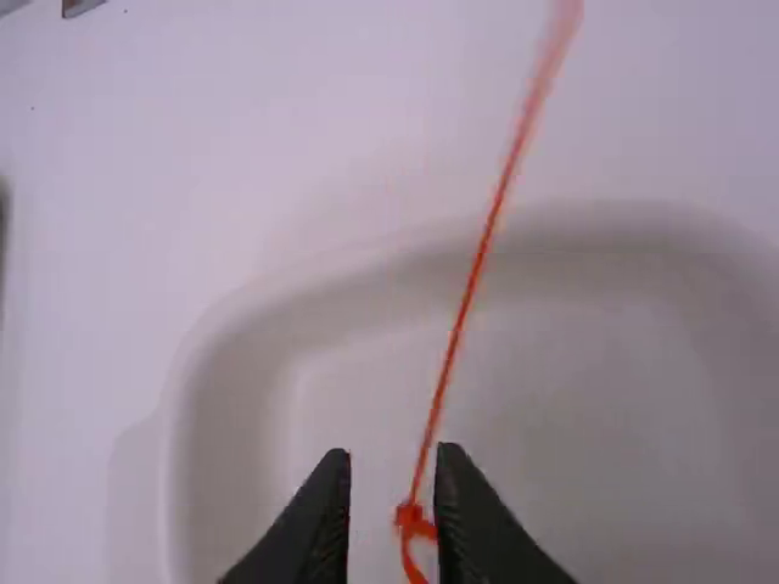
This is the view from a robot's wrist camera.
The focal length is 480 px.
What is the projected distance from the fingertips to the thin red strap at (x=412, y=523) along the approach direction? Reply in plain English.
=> To be level with the thin red strap at (x=412, y=523), the gripper must still advance 0.046 metres.
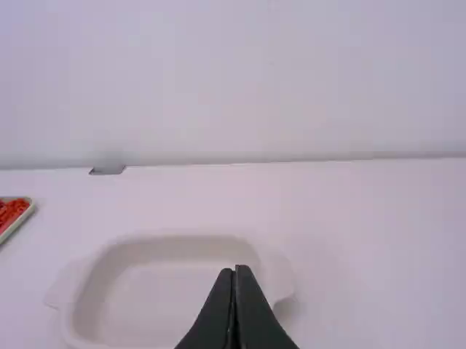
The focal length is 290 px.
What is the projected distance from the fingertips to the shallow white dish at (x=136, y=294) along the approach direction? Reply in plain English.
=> To be level with the shallow white dish at (x=136, y=294), the gripper must still advance 0.157 metres.
